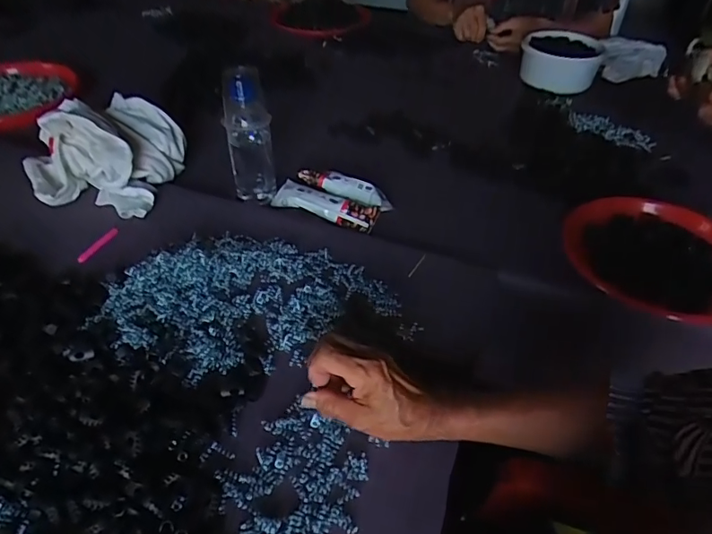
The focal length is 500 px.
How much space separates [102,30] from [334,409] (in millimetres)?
1024

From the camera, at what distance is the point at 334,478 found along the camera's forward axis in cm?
41.7

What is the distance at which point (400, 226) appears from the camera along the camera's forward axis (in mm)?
709

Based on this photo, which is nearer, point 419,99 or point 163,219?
point 163,219

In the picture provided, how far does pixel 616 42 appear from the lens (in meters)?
1.07

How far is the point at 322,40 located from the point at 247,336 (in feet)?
2.85

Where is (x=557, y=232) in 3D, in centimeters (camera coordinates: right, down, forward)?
(31.8, -5.5, 79.0)

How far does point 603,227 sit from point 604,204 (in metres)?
0.03

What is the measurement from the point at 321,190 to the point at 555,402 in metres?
0.44

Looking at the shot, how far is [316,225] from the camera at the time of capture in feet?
2.25

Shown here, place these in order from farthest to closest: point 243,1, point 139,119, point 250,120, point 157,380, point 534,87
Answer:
point 243,1
point 534,87
point 139,119
point 250,120
point 157,380

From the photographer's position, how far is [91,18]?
105.2cm

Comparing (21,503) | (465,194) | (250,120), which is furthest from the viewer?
(465,194)

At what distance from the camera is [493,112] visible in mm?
1227

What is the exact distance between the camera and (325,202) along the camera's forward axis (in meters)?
0.70

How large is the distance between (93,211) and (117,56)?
1.904 feet

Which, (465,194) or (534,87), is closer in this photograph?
(465,194)

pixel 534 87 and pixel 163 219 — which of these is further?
pixel 534 87

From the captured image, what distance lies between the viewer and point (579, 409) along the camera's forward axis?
0.40 metres

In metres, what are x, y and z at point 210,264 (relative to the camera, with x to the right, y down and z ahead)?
(-0.169, -0.003, 0.580)

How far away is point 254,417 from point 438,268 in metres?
0.28

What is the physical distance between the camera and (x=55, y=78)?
951 mm

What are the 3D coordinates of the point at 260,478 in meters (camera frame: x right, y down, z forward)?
(-0.079, 0.176, 0.416)
